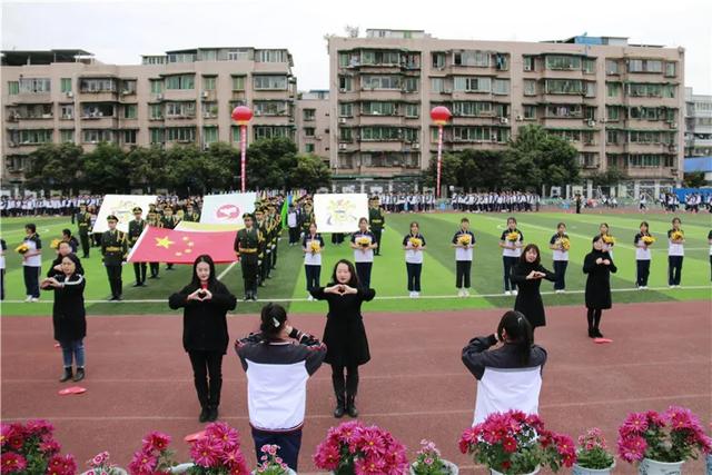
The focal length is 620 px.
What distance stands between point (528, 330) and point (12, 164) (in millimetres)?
75372

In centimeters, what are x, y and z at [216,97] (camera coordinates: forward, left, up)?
(6650, 1488, 1494)

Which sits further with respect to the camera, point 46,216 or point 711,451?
point 46,216

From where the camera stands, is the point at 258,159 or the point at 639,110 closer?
the point at 258,159

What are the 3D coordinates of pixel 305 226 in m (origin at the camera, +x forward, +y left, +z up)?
(22.52, 1.83, 0.40)

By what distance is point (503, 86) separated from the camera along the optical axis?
6888cm

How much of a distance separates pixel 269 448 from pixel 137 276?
13851mm

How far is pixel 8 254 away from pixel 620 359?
72.9ft

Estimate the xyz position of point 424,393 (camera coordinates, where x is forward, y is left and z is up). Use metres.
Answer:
(8.34, -0.91, -2.08)

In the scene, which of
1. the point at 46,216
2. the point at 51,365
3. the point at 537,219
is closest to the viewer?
the point at 51,365

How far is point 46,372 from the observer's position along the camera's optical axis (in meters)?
9.48

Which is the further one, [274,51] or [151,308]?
[274,51]

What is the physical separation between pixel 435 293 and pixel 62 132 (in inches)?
2531

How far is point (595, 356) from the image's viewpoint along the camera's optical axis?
9.95 metres

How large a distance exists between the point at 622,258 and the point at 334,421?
16.5 m

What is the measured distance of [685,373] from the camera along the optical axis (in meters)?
9.11

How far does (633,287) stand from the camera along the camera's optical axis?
52.6 feet

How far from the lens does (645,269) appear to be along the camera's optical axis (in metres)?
15.7

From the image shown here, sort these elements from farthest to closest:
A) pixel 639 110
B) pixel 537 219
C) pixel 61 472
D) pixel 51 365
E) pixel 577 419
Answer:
pixel 639 110 → pixel 537 219 → pixel 51 365 → pixel 577 419 → pixel 61 472

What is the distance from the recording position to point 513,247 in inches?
611

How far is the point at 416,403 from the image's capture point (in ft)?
26.2

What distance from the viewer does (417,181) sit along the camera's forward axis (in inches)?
2603

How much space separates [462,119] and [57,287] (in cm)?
6238
